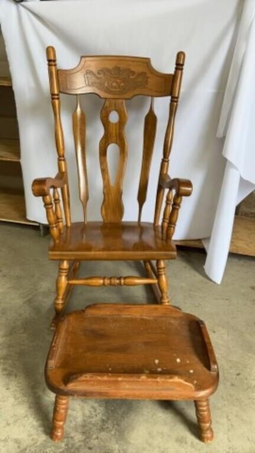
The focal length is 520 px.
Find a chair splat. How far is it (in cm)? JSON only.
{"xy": [81, 153], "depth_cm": 210.6}
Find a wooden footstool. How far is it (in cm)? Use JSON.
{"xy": [131, 359], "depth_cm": 167.1}
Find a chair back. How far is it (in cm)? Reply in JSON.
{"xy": [114, 122], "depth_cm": 209.3}
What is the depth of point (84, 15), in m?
2.127
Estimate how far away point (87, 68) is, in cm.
200.5
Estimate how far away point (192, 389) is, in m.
1.579
